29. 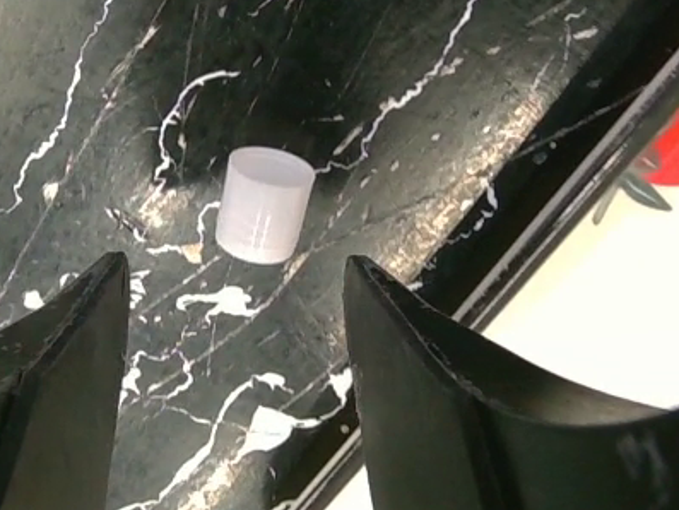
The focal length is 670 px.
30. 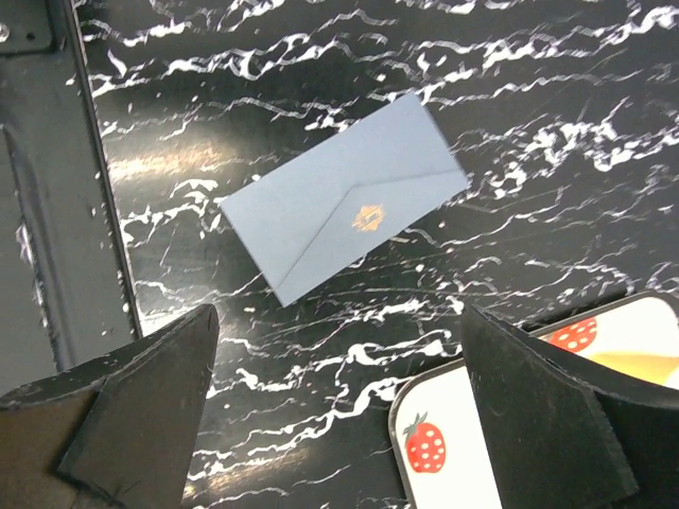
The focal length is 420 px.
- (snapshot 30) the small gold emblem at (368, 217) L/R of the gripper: right
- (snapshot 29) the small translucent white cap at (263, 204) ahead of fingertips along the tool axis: 1.1 cm
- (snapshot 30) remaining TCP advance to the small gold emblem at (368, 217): 20.1 cm
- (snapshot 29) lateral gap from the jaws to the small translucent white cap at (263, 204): right by 0.6 cm
